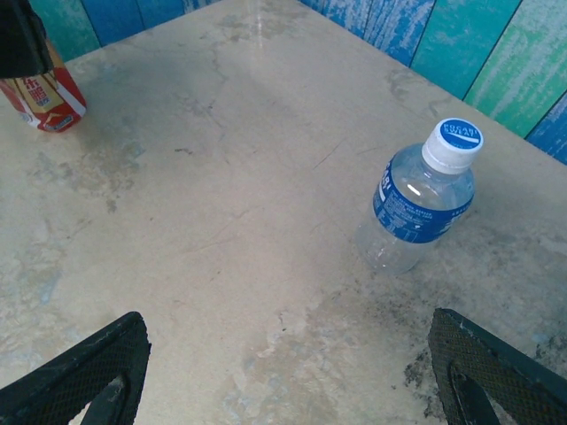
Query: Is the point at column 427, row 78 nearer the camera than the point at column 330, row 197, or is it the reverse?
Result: point at column 330, row 197
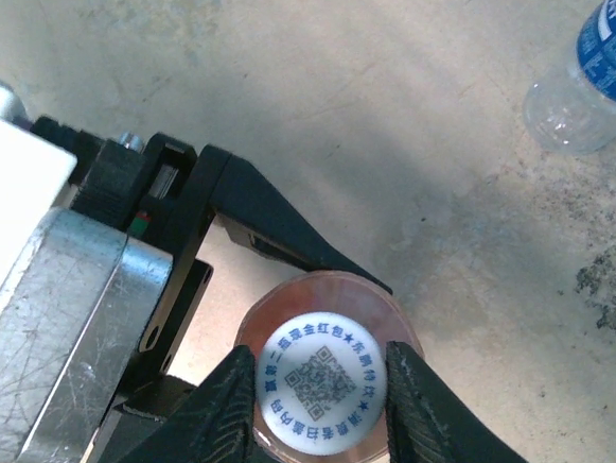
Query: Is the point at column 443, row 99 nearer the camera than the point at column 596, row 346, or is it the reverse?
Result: point at column 596, row 346
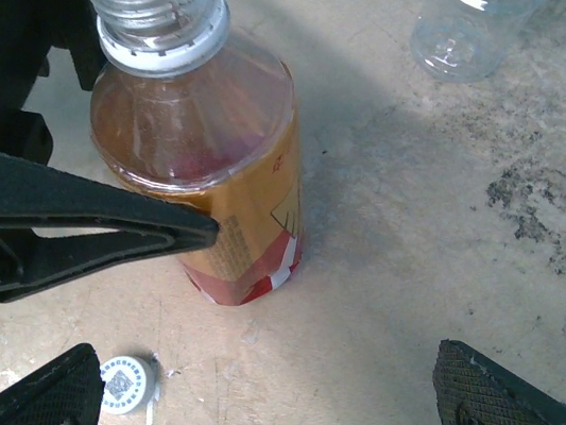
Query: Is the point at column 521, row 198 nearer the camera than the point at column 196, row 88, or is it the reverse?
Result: point at column 196, row 88
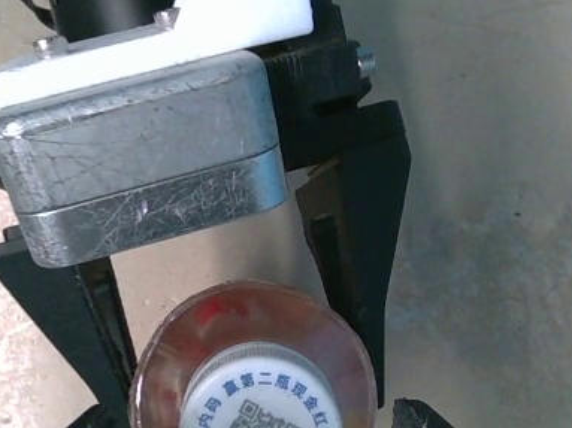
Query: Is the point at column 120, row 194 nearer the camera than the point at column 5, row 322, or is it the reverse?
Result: point at column 120, row 194
